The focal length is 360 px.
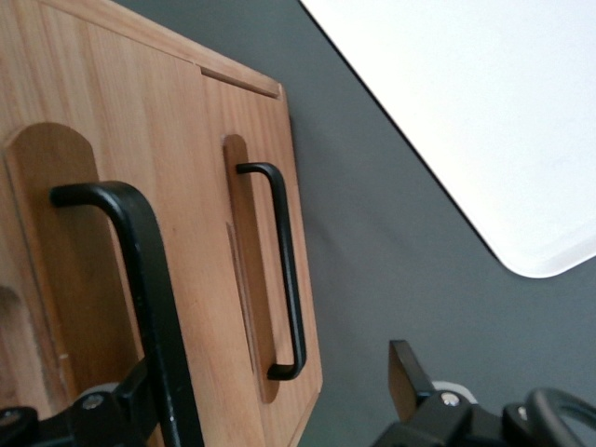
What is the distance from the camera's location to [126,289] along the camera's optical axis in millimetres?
147

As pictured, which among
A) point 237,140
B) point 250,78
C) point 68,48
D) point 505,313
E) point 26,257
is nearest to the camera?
point 26,257

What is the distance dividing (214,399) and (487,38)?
1.124ft

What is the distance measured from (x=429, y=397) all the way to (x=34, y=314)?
0.404ft

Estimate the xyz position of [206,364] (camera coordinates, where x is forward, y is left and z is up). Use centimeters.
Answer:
(19.8, 5.3, -7.8)

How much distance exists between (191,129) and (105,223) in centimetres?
8.5

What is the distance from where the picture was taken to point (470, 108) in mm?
314

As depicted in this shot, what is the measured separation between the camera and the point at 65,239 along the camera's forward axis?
0.409 ft

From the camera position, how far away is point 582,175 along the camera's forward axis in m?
0.295

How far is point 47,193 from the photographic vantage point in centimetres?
12.0

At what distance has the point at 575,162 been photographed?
295mm

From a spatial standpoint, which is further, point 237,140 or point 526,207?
point 526,207

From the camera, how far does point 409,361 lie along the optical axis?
0.389 ft

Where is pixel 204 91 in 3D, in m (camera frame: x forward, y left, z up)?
(0.223, 0.061, 0.083)

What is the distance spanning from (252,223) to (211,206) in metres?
0.053

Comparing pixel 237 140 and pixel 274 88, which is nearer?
pixel 237 140

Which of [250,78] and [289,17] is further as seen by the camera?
[289,17]

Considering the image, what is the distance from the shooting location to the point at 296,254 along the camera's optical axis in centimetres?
35.9

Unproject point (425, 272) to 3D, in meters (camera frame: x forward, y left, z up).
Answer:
(0.356, -0.122, -0.048)

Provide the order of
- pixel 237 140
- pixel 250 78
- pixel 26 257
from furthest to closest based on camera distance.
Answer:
pixel 250 78
pixel 237 140
pixel 26 257

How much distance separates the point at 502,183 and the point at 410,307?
148 millimetres

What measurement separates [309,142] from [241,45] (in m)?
0.125

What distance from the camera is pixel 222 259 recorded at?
0.224 metres
